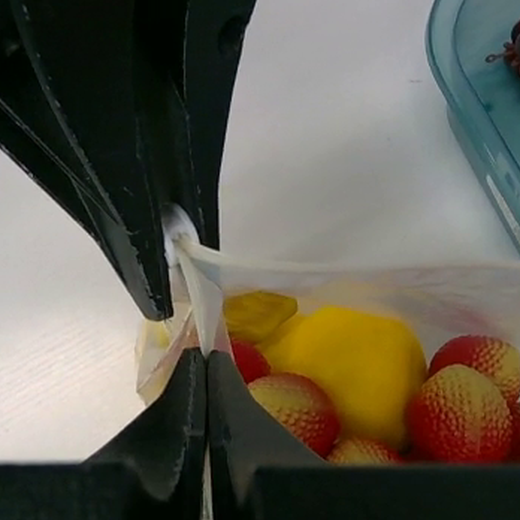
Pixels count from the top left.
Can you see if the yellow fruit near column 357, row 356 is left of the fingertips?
no

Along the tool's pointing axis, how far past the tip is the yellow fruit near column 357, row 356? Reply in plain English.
About 43 mm.

